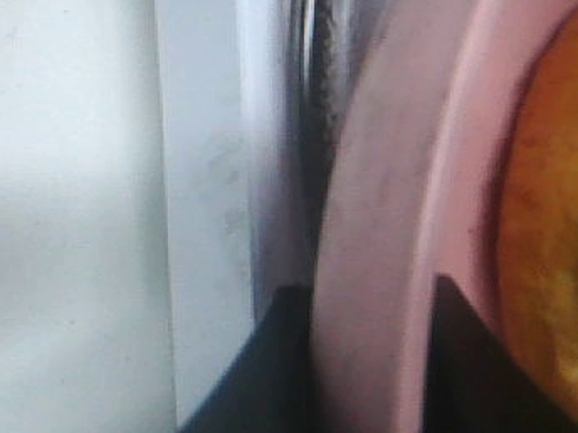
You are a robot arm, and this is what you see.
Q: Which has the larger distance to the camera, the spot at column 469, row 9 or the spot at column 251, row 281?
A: the spot at column 251, row 281
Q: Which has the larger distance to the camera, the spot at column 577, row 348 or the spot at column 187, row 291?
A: the spot at column 187, row 291
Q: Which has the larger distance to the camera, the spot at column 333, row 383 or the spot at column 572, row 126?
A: the spot at column 572, row 126
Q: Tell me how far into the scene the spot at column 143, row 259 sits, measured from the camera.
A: The camera is 0.161 metres from the spot at column 143, row 259.
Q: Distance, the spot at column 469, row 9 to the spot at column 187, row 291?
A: About 0.081 metres.
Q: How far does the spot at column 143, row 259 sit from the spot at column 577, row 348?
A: I'd say 0.080 metres.
